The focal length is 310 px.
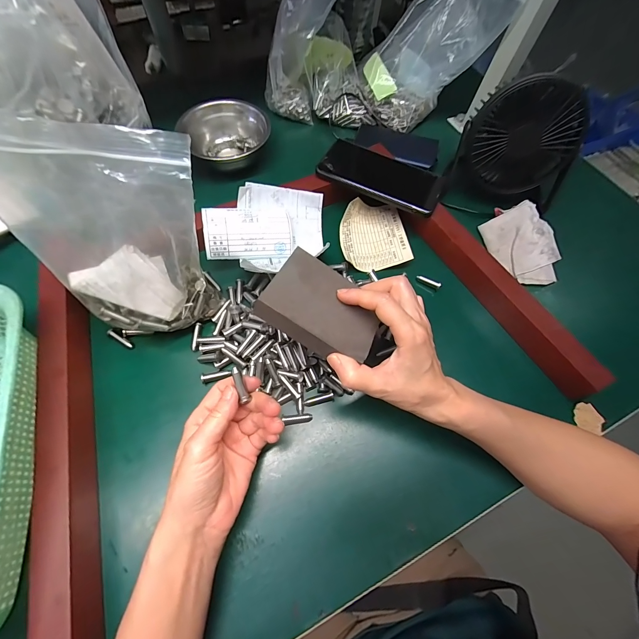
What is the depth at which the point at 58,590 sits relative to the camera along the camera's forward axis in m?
0.212

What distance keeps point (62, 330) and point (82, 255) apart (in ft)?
0.326

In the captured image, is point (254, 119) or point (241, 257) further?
point (254, 119)

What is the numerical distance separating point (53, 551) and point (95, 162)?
274 mm

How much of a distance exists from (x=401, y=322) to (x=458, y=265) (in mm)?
188

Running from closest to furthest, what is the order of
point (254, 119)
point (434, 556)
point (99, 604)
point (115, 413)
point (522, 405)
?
point (99, 604) → point (115, 413) → point (522, 405) → point (434, 556) → point (254, 119)

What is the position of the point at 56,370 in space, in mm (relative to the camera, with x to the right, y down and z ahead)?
(-243, 47, 283)

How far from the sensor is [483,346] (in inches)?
14.48

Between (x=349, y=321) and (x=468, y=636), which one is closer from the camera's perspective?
(x=349, y=321)

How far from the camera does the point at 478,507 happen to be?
0.881 feet

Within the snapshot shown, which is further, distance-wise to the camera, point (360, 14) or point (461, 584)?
point (360, 14)

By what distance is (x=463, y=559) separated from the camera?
39.1 cm

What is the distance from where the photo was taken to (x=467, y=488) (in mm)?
278

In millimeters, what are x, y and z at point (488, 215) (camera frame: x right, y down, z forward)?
(238, -146, 431)

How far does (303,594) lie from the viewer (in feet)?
0.799

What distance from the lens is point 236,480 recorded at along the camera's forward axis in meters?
0.246

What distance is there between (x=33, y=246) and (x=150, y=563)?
254 mm

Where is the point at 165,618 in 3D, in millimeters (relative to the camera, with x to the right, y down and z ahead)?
(-100, 195, 199)

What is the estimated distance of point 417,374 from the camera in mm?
244

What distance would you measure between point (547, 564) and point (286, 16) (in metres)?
0.884

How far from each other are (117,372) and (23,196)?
17.6cm

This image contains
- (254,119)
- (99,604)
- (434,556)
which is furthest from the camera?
(254,119)

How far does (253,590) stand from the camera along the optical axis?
244 mm
